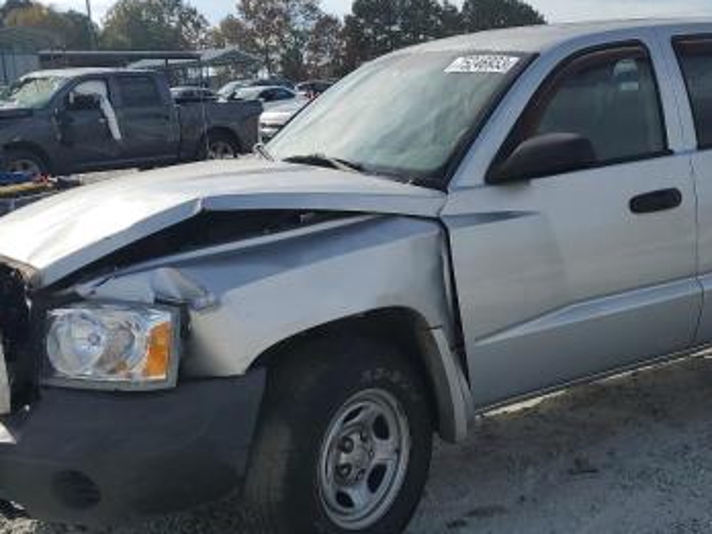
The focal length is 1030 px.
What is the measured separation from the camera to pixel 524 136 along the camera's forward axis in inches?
155

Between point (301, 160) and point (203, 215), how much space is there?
0.95 metres

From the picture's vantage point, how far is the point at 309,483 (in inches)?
134

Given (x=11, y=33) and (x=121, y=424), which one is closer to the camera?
(x=121, y=424)

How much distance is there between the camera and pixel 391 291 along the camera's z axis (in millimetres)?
3547

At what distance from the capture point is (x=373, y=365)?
352cm

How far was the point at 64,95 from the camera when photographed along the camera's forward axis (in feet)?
52.1

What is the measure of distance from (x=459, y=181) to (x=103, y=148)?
13063mm

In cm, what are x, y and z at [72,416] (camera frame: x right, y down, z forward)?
(-84, 45, 319)

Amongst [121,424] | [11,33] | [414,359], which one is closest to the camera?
[121,424]

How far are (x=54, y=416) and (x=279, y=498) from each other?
733 mm

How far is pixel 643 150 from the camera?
13.9ft

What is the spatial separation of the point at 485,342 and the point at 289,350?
0.77 metres

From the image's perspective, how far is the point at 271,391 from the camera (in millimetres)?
3392

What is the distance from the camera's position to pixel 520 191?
3.83 m

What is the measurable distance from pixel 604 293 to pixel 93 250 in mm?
1959

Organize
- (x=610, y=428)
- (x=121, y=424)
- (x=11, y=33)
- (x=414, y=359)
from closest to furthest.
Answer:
(x=121, y=424)
(x=414, y=359)
(x=610, y=428)
(x=11, y=33)

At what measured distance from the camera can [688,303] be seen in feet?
14.1

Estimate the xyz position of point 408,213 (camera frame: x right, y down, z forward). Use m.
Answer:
(0.19, -0.19, 3.65)

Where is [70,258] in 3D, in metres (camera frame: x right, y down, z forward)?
(-0.88, -0.02, 3.33)

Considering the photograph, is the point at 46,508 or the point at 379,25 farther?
the point at 379,25

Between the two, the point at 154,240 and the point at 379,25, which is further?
the point at 379,25

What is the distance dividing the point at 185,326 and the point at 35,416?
20.8 inches
